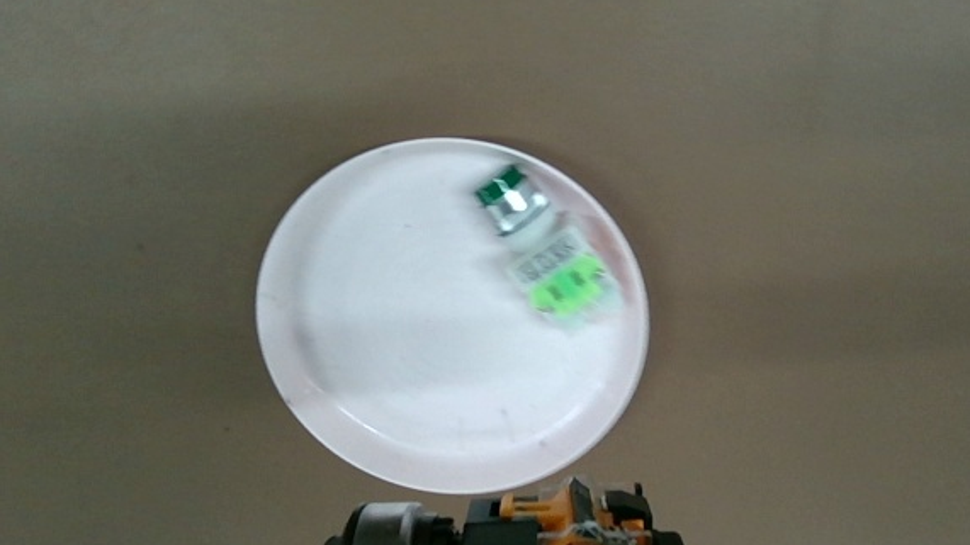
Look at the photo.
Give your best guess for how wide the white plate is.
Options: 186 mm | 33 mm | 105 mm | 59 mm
186 mm
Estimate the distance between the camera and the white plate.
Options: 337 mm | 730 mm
337 mm
